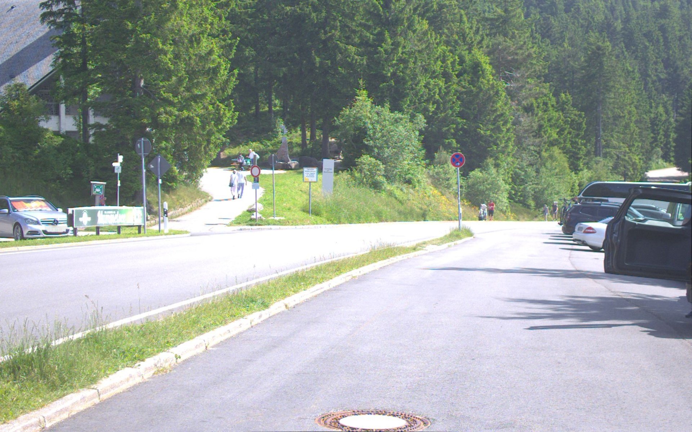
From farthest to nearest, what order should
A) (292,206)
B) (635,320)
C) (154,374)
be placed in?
(292,206), (635,320), (154,374)

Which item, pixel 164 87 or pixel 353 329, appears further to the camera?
pixel 164 87

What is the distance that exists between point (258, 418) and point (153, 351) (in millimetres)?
2340

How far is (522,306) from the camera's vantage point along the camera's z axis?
659 inches

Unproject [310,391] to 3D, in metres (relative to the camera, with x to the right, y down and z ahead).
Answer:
(-0.25, 1.39, 9.57)

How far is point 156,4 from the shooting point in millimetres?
61091

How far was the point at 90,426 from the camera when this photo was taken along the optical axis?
313 inches

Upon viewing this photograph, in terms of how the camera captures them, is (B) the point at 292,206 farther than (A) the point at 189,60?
Yes

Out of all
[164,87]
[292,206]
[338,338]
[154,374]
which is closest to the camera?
[154,374]

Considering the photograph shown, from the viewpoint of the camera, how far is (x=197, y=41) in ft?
193

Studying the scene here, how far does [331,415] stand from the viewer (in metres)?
8.54

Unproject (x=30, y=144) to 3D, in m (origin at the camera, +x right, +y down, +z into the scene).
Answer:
(-15.17, -3.25, 59.81)

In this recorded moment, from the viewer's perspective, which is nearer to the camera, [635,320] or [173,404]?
[173,404]

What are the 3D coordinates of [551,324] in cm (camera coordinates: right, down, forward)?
(247, 133, 1469)

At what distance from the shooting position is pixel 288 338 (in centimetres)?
1273

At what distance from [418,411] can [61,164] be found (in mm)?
53273

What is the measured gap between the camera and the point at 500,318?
15.1 meters

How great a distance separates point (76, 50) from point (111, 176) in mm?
15266

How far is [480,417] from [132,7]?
52740mm

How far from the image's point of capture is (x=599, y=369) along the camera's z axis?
10.8 m

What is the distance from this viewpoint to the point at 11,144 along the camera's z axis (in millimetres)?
59205

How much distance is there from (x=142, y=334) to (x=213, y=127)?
1875 inches

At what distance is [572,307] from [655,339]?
3.66m
